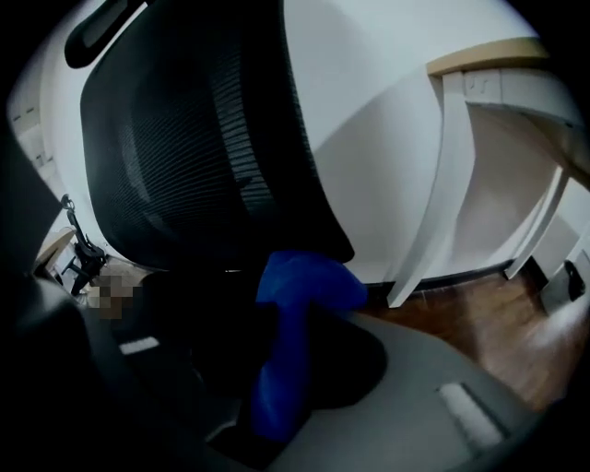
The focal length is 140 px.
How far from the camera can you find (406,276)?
31.7cm

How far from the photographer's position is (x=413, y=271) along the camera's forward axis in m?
0.287

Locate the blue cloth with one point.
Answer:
(289, 359)

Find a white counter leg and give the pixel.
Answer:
(442, 184)

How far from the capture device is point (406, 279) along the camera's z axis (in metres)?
0.316

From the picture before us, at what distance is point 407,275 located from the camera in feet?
1.025

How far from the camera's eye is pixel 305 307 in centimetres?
9.6
